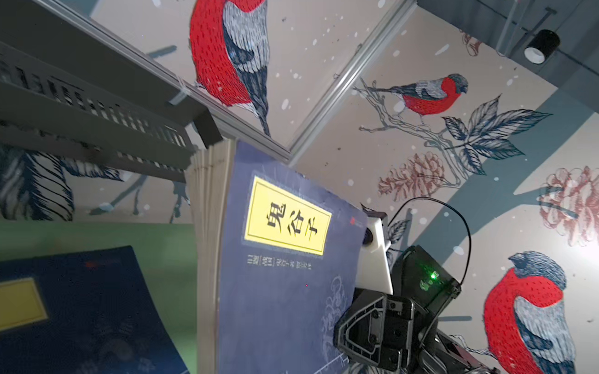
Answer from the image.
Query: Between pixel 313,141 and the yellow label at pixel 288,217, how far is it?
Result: 29.9 in
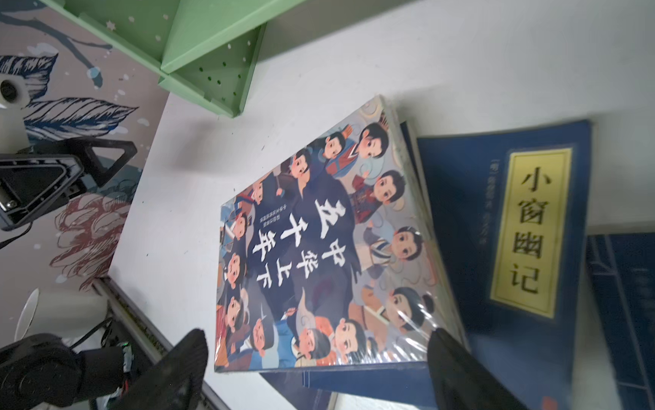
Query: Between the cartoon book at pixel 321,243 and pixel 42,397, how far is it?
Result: 16.2 in
